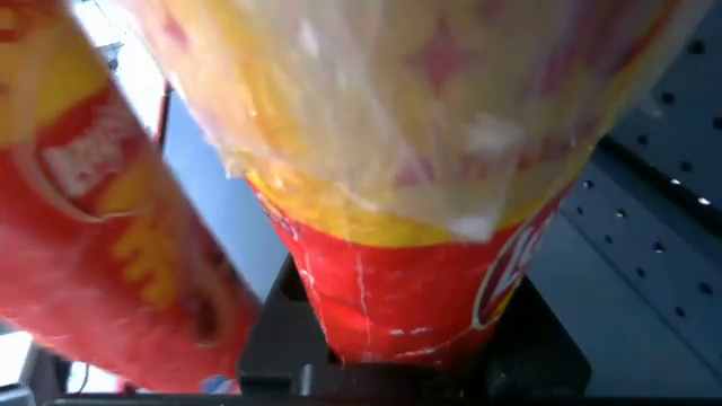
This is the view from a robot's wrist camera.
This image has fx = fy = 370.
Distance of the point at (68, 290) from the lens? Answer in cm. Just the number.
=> 10.0
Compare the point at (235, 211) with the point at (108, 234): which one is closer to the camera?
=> point at (108, 234)
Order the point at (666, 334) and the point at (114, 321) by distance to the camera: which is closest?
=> point at (114, 321)
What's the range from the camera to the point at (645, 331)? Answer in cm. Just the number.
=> 19.1
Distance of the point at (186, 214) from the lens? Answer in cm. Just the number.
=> 13.6
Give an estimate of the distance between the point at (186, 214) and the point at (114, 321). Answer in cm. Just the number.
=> 4.1
